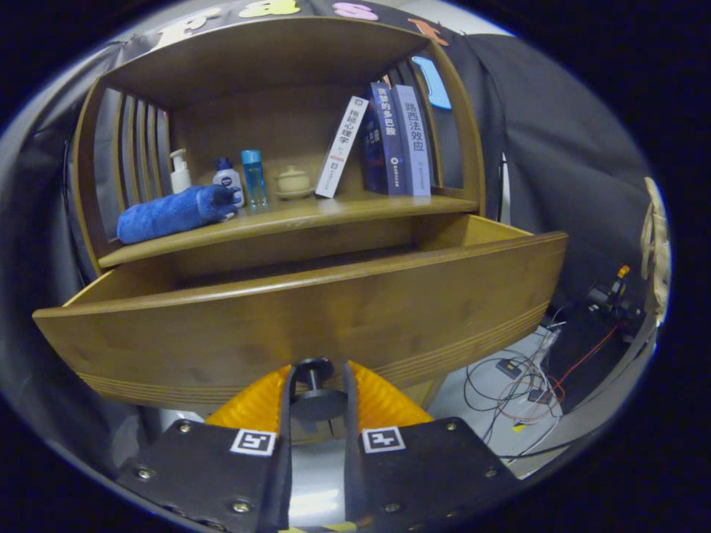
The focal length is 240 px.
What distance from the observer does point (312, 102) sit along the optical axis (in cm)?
46.7

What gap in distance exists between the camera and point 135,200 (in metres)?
0.275

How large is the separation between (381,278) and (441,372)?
11.3 cm

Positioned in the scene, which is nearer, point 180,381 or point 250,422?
point 250,422

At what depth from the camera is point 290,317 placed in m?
0.126

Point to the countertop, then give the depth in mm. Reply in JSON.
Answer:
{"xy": [316, 215], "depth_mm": 258}

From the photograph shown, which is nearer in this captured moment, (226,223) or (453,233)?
(226,223)

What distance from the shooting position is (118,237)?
22.4cm

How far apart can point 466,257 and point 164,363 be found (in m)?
0.217

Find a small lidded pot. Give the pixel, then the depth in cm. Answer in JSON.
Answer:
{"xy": [293, 182], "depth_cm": 44.9}

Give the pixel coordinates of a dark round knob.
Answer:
(316, 385)

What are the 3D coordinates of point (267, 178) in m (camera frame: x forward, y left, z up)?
(0.515, 0.200, 0.243)

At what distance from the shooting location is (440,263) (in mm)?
140

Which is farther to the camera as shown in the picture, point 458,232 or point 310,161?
point 310,161

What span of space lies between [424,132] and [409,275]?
1.176 feet

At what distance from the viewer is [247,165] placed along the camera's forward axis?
0.419 m

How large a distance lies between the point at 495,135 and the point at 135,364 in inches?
49.30

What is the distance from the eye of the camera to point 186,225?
0.840ft

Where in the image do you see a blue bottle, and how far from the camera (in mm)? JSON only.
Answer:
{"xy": [253, 178], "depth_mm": 438}

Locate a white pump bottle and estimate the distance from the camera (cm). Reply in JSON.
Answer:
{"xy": [180, 172], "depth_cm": 37.0}

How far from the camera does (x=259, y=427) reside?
6.9cm

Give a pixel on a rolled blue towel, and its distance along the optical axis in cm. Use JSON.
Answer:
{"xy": [175, 213], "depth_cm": 24.1}

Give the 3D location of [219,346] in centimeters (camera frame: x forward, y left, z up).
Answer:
(12.2, 8.0, -5.5)
